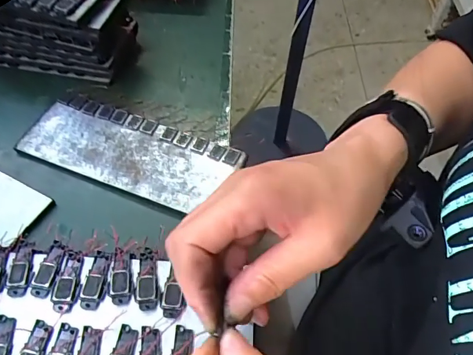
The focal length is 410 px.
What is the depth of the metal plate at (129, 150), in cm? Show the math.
Edge pixels: (38, 120), (219, 185)
Physical size ≈ 17.6 cm
Apparent size = √((219 - 38)² + (185 - 120)²) = 192 px
Distance from the camera = focal length × physical size / apparent size = 410 × 17.6 / 192 = 37.6 cm
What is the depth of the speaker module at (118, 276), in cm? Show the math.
Edge pixels: (120, 249), (119, 305)
Physical size ≈ 3.8 cm
Apparent size = √((120 - 119)² + (305 - 249)²) = 56 px
Distance from the camera = focal length × physical size / apparent size = 410 × 3.8 / 56 = 27.8 cm
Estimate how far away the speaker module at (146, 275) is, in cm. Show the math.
Edge pixels: (147, 247), (146, 310)
Physical size ≈ 4.3 cm
Apparent size = √((147 - 146)² + (310 - 247)²) = 63 px
Distance from the camera = focal length × physical size / apparent size = 410 × 4.3 / 63 = 28.0 cm
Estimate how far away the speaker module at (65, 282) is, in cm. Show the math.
Edge pixels: (78, 253), (58, 312)
Physical size ≈ 4.2 cm
Apparent size = √((78 - 58)² + (312 - 253)²) = 62 px
Distance from the camera = focal length × physical size / apparent size = 410 × 4.2 / 62 = 27.8 cm
